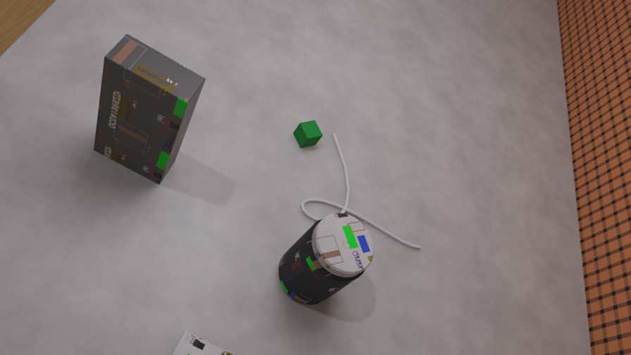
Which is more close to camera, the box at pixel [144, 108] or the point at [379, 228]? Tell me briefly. The box at pixel [144, 108] is nearer.
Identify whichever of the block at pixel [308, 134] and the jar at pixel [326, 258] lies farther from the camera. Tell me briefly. My answer is the block.
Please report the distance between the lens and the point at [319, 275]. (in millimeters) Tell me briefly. 560 mm.
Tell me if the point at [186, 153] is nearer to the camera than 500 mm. no
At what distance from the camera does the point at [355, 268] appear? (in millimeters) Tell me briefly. Maybe 553 mm.
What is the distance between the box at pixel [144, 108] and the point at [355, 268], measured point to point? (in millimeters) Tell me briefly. Approximately 287 mm.
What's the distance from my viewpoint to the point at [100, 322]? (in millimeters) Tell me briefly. It's roughly 528 mm from the lens.
